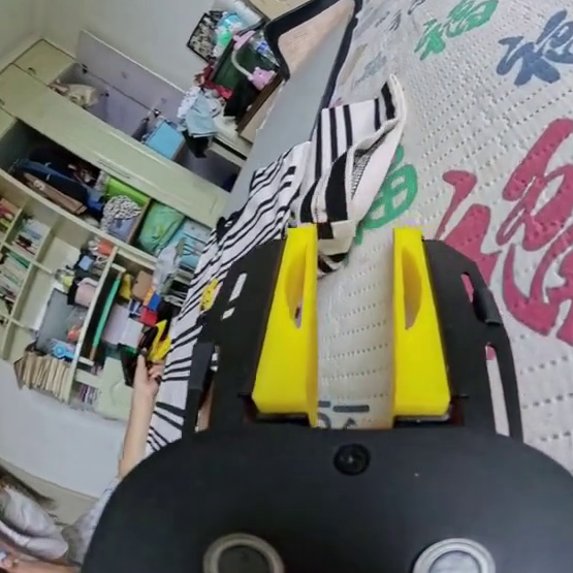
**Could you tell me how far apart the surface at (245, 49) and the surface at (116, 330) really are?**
~248.0 cm

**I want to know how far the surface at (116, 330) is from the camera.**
~246.2 cm

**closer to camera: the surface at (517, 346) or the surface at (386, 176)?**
the surface at (517, 346)

